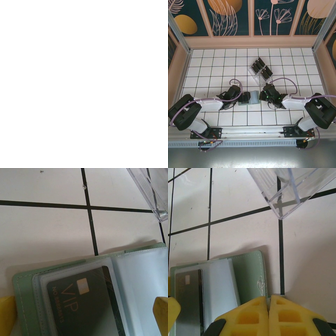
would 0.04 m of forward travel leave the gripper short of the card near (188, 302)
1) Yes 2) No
1
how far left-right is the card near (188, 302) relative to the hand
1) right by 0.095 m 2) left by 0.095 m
2
